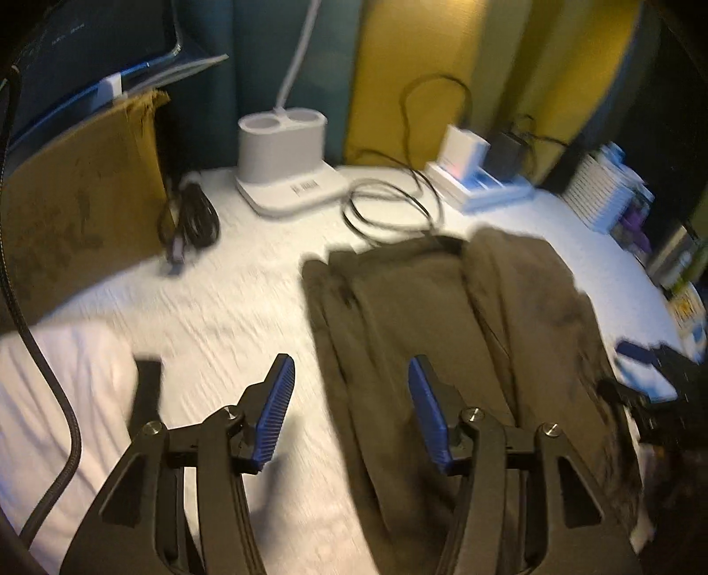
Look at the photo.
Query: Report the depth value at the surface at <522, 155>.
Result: Roughly 10.9 in
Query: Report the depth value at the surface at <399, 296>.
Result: Roughly 6.8 in
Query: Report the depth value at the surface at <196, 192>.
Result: Roughly 8.0 in
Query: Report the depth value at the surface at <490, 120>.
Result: Roughly 10.9 in
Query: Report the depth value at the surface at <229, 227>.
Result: Roughly 8.4 in
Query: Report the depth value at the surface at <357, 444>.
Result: Roughly 5.0 in
